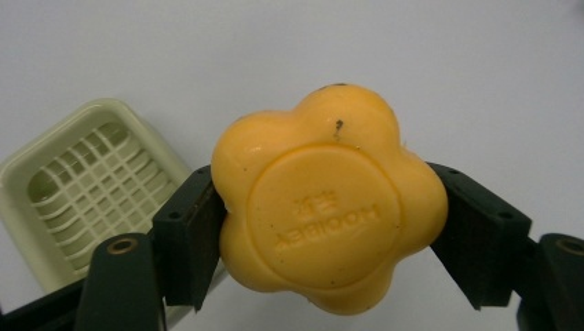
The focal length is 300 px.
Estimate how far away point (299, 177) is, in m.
0.067
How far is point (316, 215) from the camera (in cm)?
6.9
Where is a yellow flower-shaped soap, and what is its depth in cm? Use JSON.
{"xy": [334, 196], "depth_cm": 6.8}
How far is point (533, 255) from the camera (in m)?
0.065
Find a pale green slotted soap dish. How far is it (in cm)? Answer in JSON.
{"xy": [90, 179], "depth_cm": 17.6}
